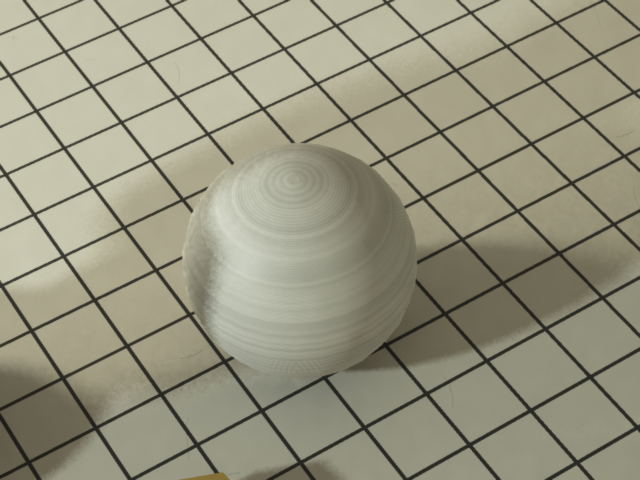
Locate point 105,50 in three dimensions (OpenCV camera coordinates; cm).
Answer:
(-7.5, -6.7, 59.3)

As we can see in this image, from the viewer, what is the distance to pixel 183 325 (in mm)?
510

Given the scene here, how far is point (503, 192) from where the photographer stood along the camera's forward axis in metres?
0.540

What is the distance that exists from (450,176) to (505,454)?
0.356 feet

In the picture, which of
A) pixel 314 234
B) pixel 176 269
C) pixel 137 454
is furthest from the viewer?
pixel 176 269

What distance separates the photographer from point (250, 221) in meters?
0.452

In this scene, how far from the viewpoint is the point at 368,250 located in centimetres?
45.3

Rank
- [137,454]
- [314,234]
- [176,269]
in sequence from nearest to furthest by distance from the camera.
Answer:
[314,234] < [137,454] < [176,269]

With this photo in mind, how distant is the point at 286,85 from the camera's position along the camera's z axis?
0.577 meters

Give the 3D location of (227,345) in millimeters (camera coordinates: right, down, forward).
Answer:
(-26, 29, 468)

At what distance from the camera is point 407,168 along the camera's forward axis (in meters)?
0.549

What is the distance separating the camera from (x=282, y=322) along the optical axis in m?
0.452

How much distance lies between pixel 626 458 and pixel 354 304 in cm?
9.0

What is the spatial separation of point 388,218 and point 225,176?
0.154 feet

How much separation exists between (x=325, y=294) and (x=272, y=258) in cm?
1.7

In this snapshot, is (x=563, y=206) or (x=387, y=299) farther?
(x=563, y=206)

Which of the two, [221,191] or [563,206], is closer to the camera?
[221,191]

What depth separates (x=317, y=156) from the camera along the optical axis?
1.525ft

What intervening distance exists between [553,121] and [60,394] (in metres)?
0.187

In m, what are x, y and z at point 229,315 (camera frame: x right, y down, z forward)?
(-0.025, 0.020, 0.458)

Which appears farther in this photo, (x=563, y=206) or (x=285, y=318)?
(x=563, y=206)

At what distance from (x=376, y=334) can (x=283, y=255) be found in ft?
0.123

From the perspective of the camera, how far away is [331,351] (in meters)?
0.460
